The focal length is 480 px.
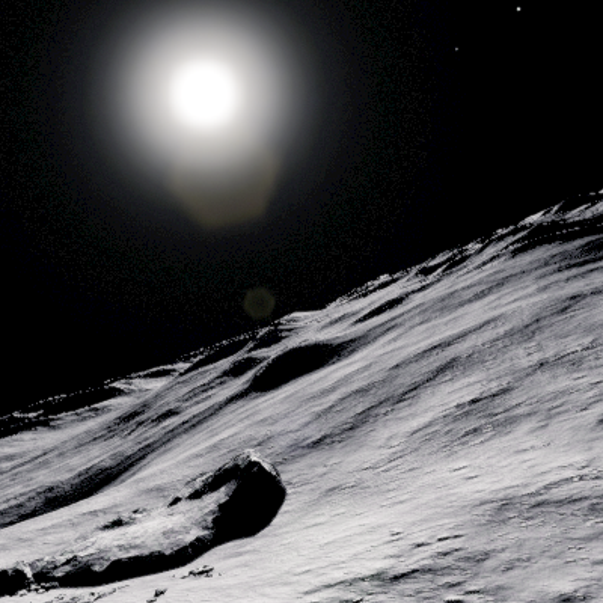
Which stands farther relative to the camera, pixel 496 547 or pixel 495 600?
pixel 496 547

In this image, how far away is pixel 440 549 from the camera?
2296cm

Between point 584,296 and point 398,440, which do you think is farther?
point 584,296

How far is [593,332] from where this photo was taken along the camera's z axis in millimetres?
58566

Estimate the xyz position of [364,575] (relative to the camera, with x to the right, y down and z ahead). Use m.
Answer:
(3.08, 13.71, 22.51)

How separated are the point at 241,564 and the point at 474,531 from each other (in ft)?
49.7

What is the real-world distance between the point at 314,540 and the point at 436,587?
12.3 m

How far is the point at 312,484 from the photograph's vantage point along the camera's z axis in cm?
5000

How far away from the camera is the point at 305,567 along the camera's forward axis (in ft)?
83.7

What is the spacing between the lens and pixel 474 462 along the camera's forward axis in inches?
1421

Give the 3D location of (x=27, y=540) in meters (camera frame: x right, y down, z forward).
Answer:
(-36.88, 32.56, 59.32)

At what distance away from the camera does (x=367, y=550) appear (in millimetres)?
25451

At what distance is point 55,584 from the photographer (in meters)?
35.1

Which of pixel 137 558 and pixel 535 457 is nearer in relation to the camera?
pixel 535 457

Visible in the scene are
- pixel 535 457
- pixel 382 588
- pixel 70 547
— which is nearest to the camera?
pixel 382 588

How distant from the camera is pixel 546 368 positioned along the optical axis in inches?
2093

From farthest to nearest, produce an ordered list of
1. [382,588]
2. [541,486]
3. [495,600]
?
1. [541,486]
2. [382,588]
3. [495,600]

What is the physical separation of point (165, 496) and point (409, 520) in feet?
158

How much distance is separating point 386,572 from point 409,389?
50.1 m

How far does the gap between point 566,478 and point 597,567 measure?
9.70 metres

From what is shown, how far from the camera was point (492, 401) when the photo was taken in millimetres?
50393

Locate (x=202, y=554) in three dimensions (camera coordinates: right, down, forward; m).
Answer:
(-8.03, 20.77, 36.44)

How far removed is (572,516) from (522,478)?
6.57 meters
